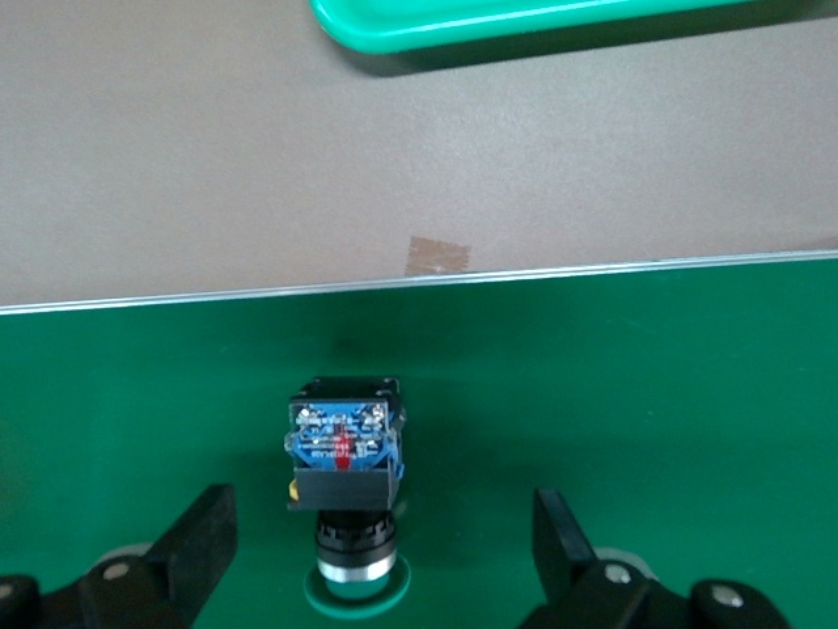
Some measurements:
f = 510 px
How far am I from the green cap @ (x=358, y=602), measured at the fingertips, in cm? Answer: About 4.5 cm
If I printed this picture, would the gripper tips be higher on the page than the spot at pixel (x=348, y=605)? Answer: Yes
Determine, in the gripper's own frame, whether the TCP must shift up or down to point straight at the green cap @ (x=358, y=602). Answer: Down
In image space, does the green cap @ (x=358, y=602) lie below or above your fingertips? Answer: Below
